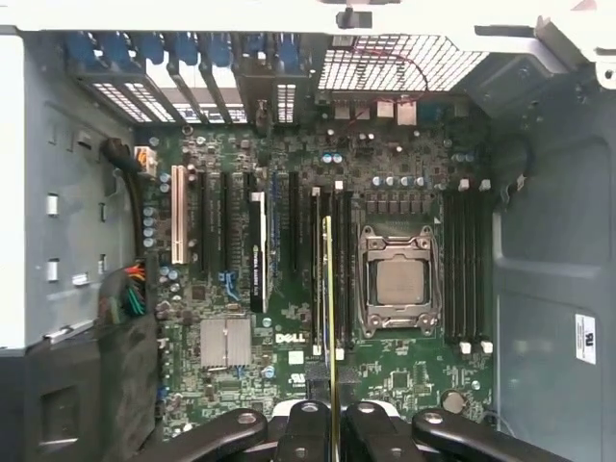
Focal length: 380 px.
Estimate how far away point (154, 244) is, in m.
0.339
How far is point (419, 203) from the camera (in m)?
0.350
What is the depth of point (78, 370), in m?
0.215
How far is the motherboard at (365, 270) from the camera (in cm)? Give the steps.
Actual size ~ 30.4 cm
Opposite edges: (158, 283), (486, 263)
Apparent size = sqrt((486 - 158)**2 + (283 - 263)**2) = 329 px
Depth = focal length * actual size / apparent size = 380 * 30.4 / 329 = 35.1 cm
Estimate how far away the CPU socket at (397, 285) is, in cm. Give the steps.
Actual size ~ 8.3 cm
Opposite edges: (397, 237), (397, 327)
Apparent size = 327 - 237 = 90 px
Depth = focal length * actual size / apparent size = 380 * 8.3 / 90 = 35.0 cm
